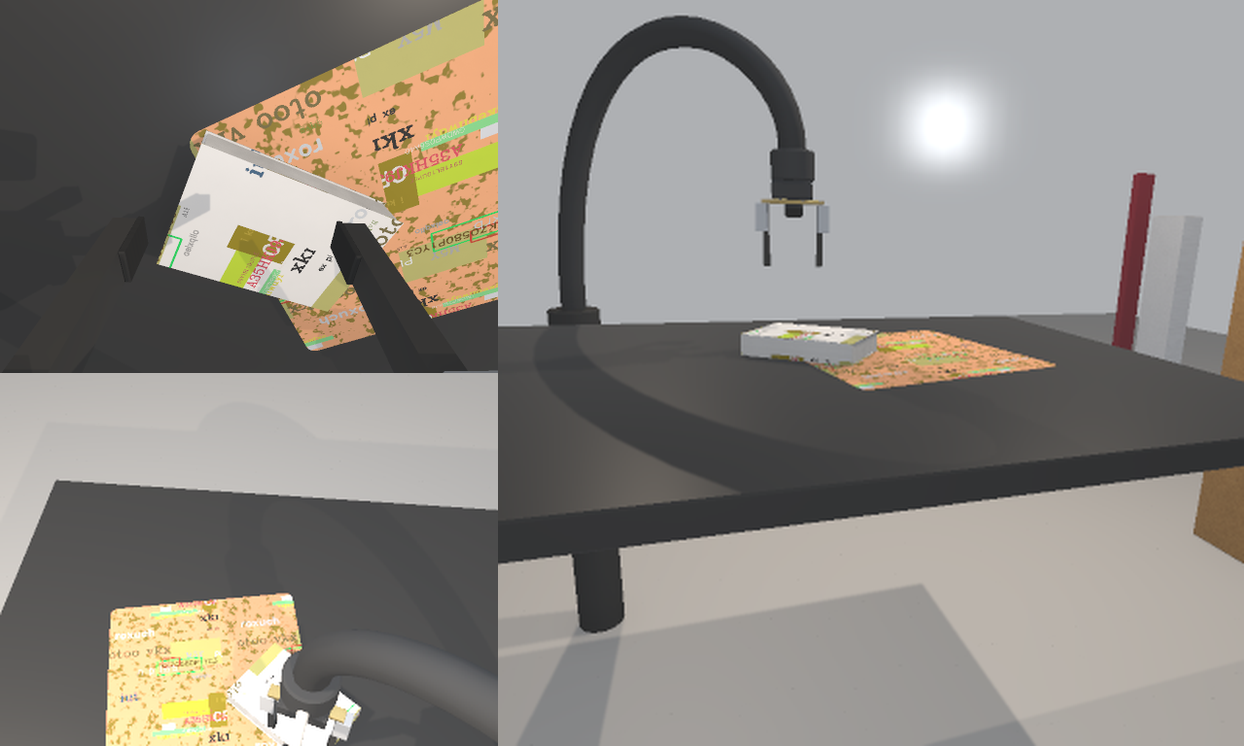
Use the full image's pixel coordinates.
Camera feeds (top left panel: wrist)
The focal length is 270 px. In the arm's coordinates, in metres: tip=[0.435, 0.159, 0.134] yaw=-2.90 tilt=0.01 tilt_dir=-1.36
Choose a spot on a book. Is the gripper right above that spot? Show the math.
Book: pixel (266, 224)
Where the gripper would land: (240, 134)
Offset right in the image ≈ 0.023 m
Offset up in the image ≈ -0.063 m
Image right, in the arm's axes = (cos(yaw), sin(yaw)) = (cos(-2.90), sin(-2.90)) = (-0.971, -0.239)
Image up, in the arm's axes = (-sin(yaw), cos(yaw)) = (0.239, -0.971)
Move = offset right × image right + offset up × image up = 0.023 × (-0.971, -0.239) + (-0.063) × (0.239, -0.971) = (-0.037, 0.056) m
Goal = tip + move = (0.435, 0.159) + (-0.037, 0.056) = (0.398, 0.215) m
Distance to move = √((-0.037)² + 0.056²) = 0.067 m
Lined up (within 0.02 m)? 0.067 ≥ 0.02, so no
